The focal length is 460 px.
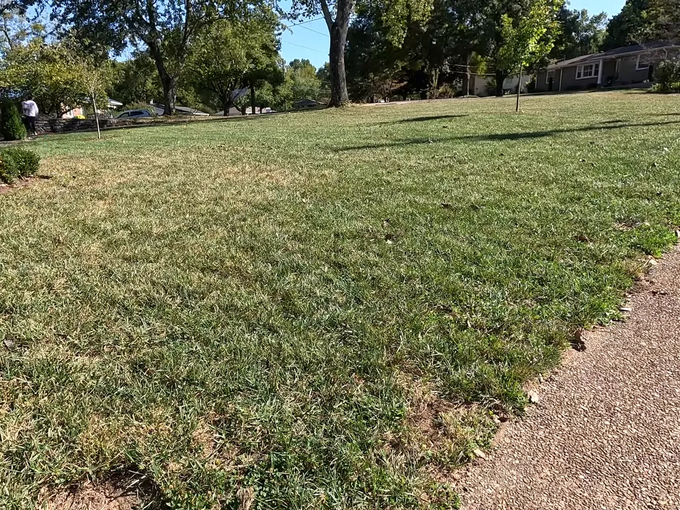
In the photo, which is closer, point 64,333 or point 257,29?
point 64,333

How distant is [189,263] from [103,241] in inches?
41.4

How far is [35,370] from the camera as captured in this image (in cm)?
208

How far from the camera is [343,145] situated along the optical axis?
9709 millimetres

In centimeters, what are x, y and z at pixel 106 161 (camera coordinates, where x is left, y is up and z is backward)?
(446, 179, -846)

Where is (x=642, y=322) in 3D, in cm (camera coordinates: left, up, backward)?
(-167, -37, -271)

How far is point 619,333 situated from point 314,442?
5.98 feet

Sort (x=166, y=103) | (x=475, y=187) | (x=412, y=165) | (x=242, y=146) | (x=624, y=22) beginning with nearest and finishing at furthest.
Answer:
(x=475, y=187) < (x=412, y=165) < (x=242, y=146) < (x=166, y=103) < (x=624, y=22)

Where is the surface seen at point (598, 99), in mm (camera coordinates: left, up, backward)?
(-11493, 6949, -21667)

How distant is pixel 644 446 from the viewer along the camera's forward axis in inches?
71.9

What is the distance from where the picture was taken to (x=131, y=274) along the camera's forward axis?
3.15 meters

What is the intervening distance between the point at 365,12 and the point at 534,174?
993 inches

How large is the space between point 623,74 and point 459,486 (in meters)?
50.0

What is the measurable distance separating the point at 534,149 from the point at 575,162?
4.57 ft

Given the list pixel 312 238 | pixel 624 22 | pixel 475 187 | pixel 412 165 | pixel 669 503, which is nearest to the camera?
pixel 669 503

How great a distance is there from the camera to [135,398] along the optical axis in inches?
76.3

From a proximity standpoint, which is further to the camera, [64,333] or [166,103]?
[166,103]

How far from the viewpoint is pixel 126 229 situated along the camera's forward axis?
13.9ft

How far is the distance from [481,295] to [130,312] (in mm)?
2130

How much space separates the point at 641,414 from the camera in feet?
6.53

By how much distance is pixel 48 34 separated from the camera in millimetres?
26310

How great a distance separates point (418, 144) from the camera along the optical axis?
31.1ft

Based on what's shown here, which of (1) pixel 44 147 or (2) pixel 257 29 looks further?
(2) pixel 257 29
